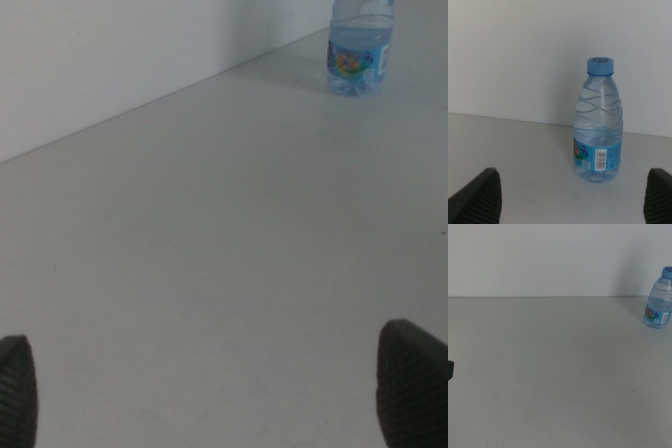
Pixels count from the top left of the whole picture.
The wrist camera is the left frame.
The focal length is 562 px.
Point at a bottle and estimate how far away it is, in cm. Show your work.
Position in the image: (358, 48)
Endpoints: (327, 45), (388, 48)
Span in the image = sqrt((388 - 327)**2 + (48 - 45)**2) = 61 px
Physical span ~ 6.5 cm
Distance = focal length * physical span / span in the image = 562 * 6.5 / 61 = 59.9 cm
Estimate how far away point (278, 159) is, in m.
0.584
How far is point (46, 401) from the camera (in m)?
0.424
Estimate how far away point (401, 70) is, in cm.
67.0
